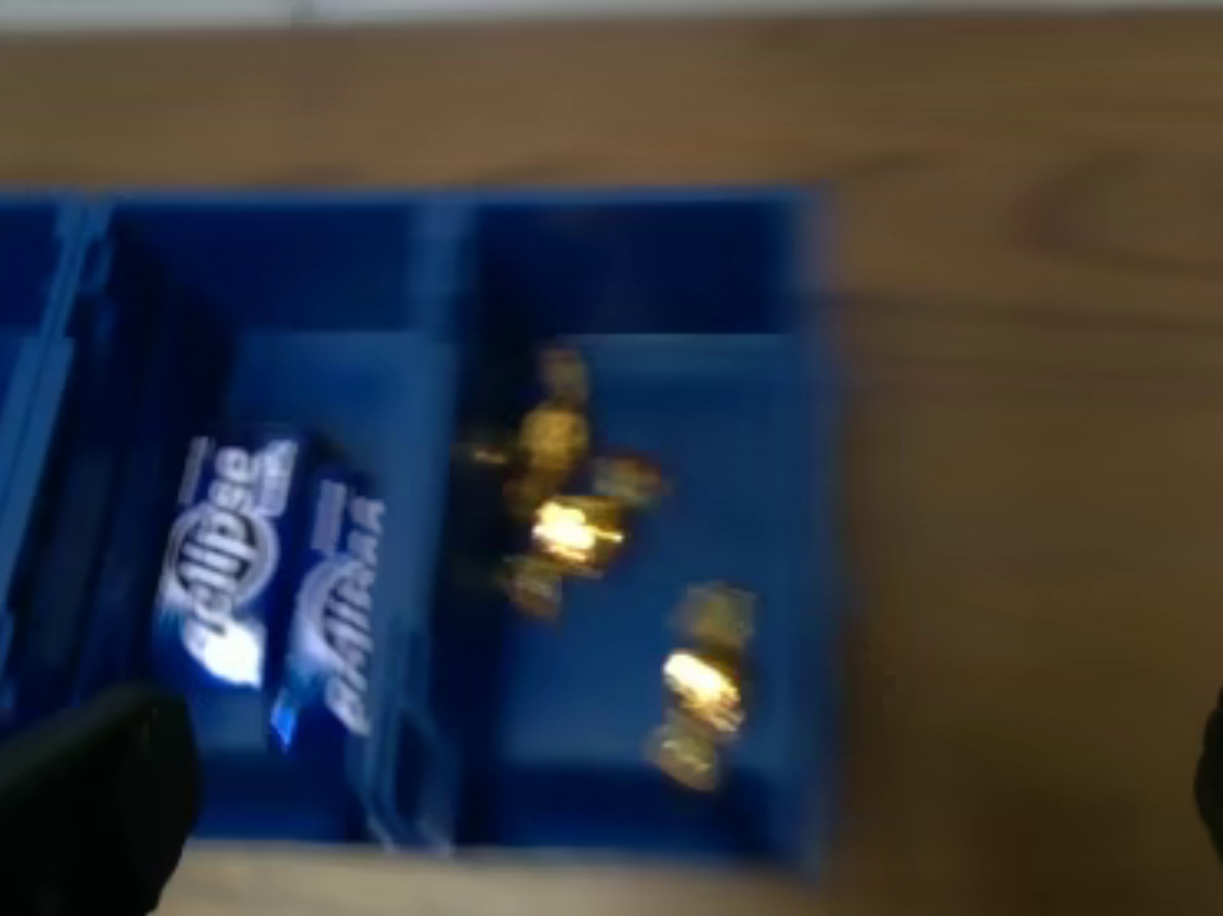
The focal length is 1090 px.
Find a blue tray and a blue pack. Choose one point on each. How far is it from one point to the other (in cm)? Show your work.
Blue tray: at (64, 332), depth ≈ 26.3 cm
Blue pack: at (322, 702), depth ≈ 28.1 cm
Difference across the image ≈ 11.2 cm
Depth difference = 28.1 − 26.3 = 1.8 cm
Distance = √(difference across the image² + depth difference²) = √(11.2² + 1.8²) = 11.3 cm
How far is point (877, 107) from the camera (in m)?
0.38
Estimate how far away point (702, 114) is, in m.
0.38
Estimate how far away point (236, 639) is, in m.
0.29
